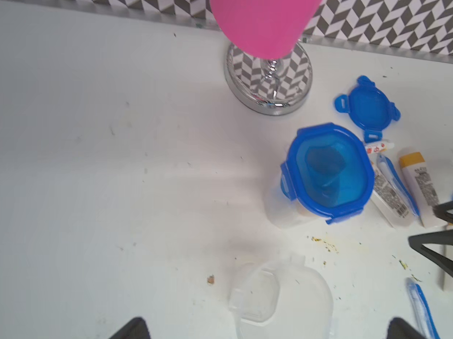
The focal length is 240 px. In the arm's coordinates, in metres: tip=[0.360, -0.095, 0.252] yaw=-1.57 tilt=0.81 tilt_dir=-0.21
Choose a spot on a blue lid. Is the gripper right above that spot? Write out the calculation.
Blue lid: pixel (371, 111)
Spot straight below the gripper: (216, 288)
Gap right in the image: about 0.255 m
Gap up in the image: about 0.274 m
Image right, in the arm's axes = (cos(yaw), sin(yaw)) = (cos(-1.57), sin(-1.57)) = (0.001, -1.000)
Image up, in the arm's axes = (-sin(yaw), cos(yaw)) = (1.000, 0.001)
Move = gap right * image right + gap up * image up = 0.255 * (0.001, -1.000) + 0.274 * (1.000, 0.001) = (0.274, -0.255) m
Goal = tip + move = (0.360, -0.095) + (0.274, -0.255) = (0.634, -0.350) m
Length of the move = sqrt(0.274^2 + (-0.255)^2) = 0.374 m
Lined up (within 0.02 m)? 0.374 >= 0.02, so no
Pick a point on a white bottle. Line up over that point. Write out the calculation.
White bottle: pixel (412, 164)
Spot straight below the gripper: (216, 288)
Gap right in the image: about 0.311 m
Gap up in the image: about 0.181 m
Image right, in the arm's axes = (cos(yaw), sin(yaw)) = (cos(-1.57), sin(-1.57)) = (0.001, -1.000)
Image up, in the arm's axes = (-sin(yaw), cos(yaw)) = (1.000, 0.001)
Move = gap right * image right + gap up * image up = 0.311 * (0.001, -1.000) + 0.181 * (1.000, 0.001) = (0.181, -0.311) m
Goal = tip + move = (0.360, -0.095) + (0.181, -0.311) = (0.541, -0.406) m
Length of the move = sqrt(0.181^2 + (-0.311)^2) = 0.360 m
Lined up before moving (within 0.02 m)? 0.360 >= 0.02, so no
